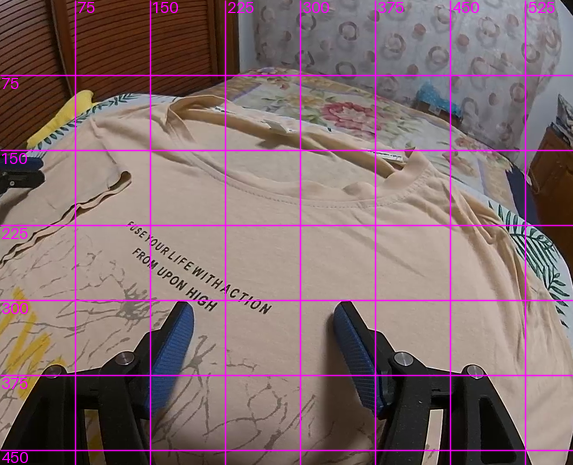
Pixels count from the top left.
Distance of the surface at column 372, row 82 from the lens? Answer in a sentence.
The distance from the camera to the surface at column 372, row 82 is 1.628m.

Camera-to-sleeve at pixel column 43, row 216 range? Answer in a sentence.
The range from the camera to the sleeve at pixel column 43, row 216 is 0.149m.

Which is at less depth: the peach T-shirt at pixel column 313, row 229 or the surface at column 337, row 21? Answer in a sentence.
In the depth comparison of the peach T-shirt at pixel column 313, row 229 and the surface at column 337, row 21, the closer one is the peach T-shirt at pixel column 313, row 229.

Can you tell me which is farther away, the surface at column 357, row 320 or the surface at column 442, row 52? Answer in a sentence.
When the surface at column 357, row 320 and the surface at column 442, row 52 are compared by camera distance, the farther is the surface at column 442, row 52.

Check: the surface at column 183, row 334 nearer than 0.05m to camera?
no

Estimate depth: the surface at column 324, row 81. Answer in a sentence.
From where the picture was taken, the surface at column 324, row 81 is about 1.173m away.

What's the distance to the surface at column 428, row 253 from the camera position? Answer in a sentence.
The distance between the lens and the surface at column 428, row 253 is 0.150m.

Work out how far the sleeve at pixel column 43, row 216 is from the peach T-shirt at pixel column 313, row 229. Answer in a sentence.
The segment joining the sleeve at pixel column 43, row 216 and the peach T-shirt at pixel column 313, row 229 has a length of 0.218m.

